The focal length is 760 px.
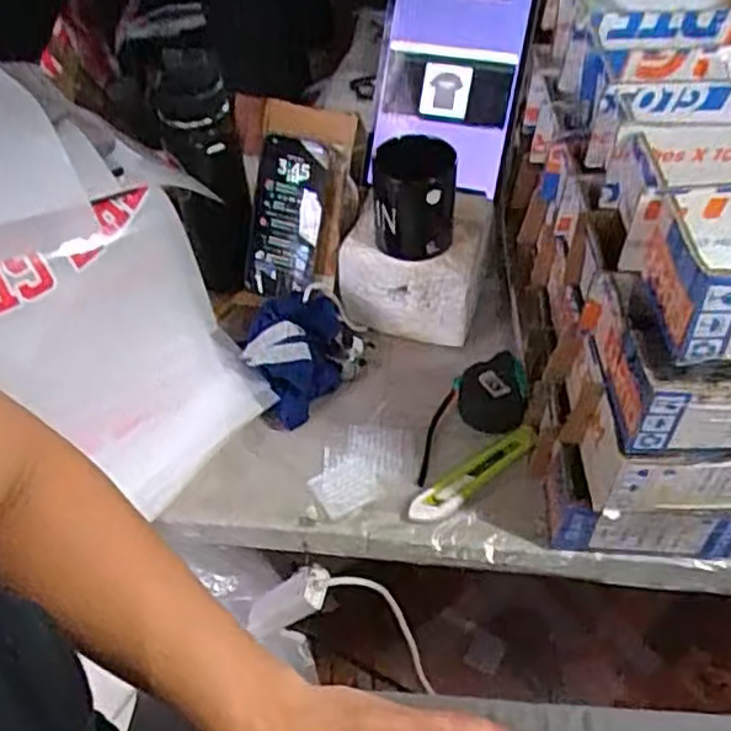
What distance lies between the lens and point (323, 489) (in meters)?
0.745

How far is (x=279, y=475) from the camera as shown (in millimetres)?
756

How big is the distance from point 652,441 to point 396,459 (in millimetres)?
281

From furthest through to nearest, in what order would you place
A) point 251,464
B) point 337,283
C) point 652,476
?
point 337,283 > point 251,464 > point 652,476

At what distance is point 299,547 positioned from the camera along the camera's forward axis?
730 mm

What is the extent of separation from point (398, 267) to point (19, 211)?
376 mm

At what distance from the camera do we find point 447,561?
2.357ft

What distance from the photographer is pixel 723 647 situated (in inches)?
54.23

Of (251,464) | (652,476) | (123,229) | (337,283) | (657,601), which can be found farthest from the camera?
(657,601)

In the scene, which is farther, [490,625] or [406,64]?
[490,625]

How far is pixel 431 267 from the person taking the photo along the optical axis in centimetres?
80.3

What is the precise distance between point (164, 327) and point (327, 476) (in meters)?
0.222

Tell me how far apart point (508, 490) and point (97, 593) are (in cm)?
43.7

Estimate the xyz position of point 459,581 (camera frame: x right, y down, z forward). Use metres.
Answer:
(0.180, 0.412, 1.445)

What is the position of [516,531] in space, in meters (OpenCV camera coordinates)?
(0.143, 0.157, 0.718)

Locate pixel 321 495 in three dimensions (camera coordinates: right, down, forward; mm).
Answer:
(-43, 127, 739)

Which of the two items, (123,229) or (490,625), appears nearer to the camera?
(123,229)

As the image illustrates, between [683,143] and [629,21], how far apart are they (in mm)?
191

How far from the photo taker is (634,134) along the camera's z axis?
22.29 inches

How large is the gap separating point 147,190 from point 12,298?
0.496 feet

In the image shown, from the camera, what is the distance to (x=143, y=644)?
0.408m

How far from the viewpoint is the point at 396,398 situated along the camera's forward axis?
2.763 ft
